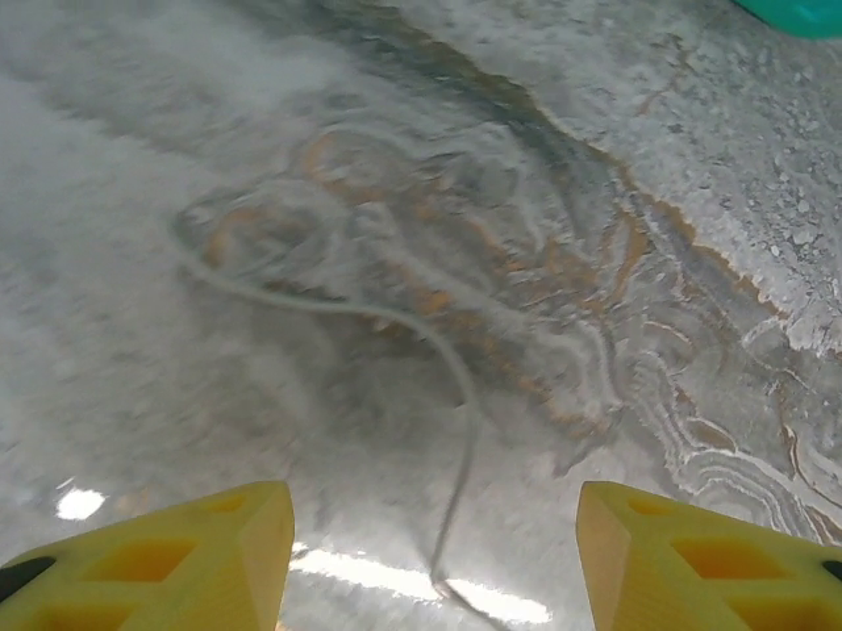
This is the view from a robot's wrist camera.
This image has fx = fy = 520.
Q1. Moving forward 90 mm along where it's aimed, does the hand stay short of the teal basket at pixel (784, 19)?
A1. No

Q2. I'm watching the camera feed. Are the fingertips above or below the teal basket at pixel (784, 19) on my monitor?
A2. Below

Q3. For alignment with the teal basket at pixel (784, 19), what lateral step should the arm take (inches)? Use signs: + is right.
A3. +3.0

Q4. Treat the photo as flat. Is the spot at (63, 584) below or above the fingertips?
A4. Below

